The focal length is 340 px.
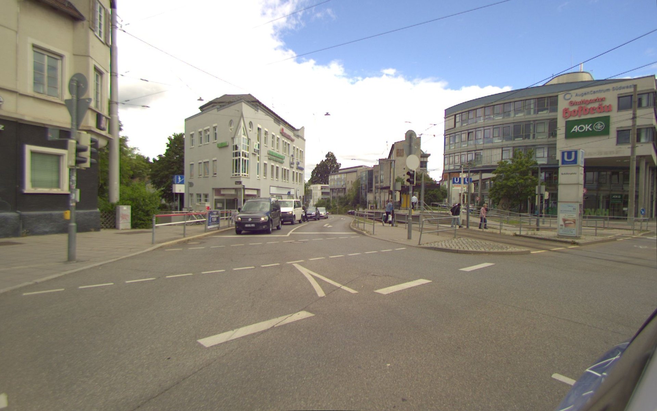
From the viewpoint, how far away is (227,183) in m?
31.6

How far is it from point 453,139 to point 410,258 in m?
58.6

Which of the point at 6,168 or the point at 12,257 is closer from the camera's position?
the point at 12,257

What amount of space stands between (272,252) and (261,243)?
228cm

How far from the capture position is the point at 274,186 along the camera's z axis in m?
38.5

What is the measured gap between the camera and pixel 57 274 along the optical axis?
668 centimetres

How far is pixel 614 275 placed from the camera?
7100 mm

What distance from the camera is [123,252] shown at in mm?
9472

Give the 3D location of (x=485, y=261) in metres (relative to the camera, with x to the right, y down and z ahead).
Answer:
(4.07, 1.46, 8.57)

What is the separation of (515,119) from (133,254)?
180ft

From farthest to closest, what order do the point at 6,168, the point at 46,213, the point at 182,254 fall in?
the point at 46,213, the point at 6,168, the point at 182,254

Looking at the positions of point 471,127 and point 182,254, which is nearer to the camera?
point 182,254

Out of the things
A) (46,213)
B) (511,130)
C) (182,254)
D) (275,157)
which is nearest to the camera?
(182,254)

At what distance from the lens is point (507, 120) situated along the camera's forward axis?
5112 cm

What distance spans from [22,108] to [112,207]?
18.7 ft

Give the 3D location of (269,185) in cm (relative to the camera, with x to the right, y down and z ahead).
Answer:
(-594, -170, 3665)

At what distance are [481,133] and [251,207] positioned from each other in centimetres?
4761

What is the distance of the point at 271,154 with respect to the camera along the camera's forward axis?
1465 inches

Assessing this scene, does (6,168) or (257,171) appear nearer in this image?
(6,168)

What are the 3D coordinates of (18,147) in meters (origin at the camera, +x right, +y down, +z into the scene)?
(-11.59, -1.98, 12.88)

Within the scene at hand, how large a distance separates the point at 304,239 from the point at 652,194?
47.9m

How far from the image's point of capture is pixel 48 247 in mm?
10526

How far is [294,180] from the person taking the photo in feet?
153
